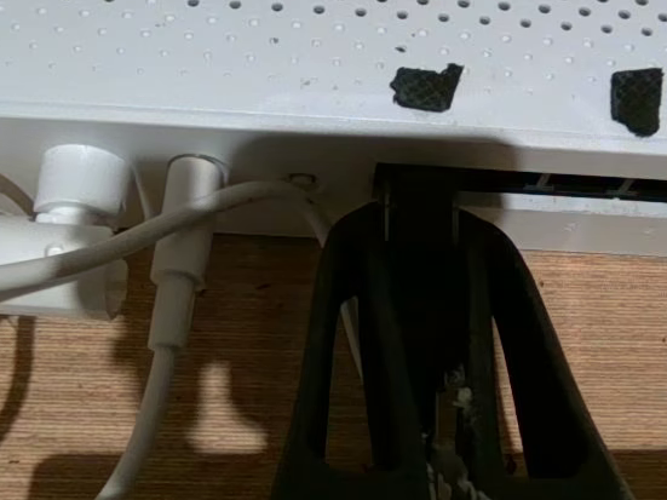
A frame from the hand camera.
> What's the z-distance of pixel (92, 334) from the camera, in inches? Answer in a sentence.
Relative to the camera, pixel (92, 334) sits at a depth of 5.2 in.
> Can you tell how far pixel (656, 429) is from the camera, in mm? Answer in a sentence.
Pixel (656, 429) appears at a camera distance of 127 mm.
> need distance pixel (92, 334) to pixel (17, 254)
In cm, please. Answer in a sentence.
The direct distance between pixel (92, 334) and pixel (17, 254) works out to 3.3 cm.
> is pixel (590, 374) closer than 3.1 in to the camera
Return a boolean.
False
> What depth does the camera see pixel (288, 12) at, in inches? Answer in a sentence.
The range from the camera to pixel (288, 12) is 4.2 in.
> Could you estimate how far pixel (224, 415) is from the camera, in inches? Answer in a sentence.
The camera is separated from pixel (224, 415) by 5.0 in.
